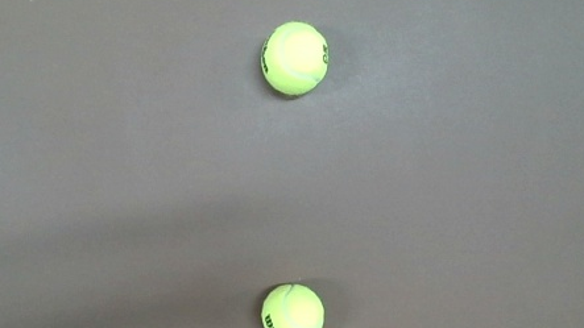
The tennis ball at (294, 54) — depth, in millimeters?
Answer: Depth: 481 millimeters.
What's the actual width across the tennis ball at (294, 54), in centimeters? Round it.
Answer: I'd estimate 7 centimeters.
